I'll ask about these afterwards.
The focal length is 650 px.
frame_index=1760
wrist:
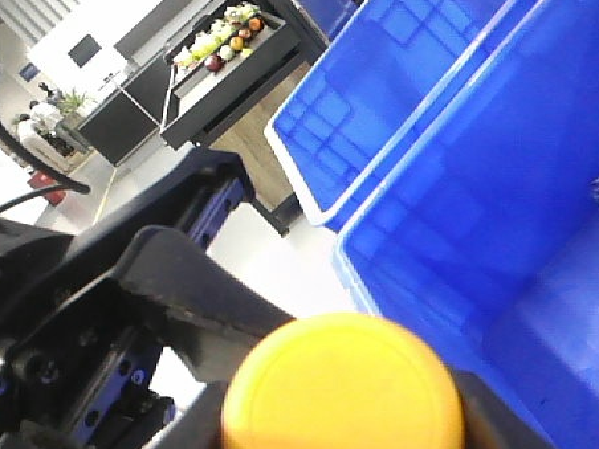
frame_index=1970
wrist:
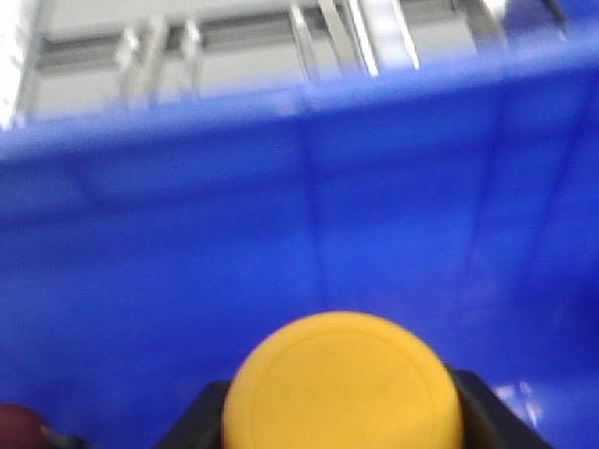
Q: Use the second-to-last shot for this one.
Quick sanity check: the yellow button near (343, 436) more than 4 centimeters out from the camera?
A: Yes
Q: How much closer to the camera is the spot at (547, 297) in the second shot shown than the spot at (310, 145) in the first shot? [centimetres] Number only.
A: 61.7
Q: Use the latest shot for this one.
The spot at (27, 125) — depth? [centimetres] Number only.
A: 20.6
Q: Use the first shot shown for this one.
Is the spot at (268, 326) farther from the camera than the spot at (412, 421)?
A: Yes
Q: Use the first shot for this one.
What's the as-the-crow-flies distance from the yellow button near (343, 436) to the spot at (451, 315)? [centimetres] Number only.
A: 46.5
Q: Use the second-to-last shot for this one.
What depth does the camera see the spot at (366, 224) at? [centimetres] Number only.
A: 50.1
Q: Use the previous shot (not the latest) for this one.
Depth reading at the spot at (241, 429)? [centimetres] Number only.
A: 9.4
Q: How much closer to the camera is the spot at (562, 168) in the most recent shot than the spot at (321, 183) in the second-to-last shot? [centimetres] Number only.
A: 66.9
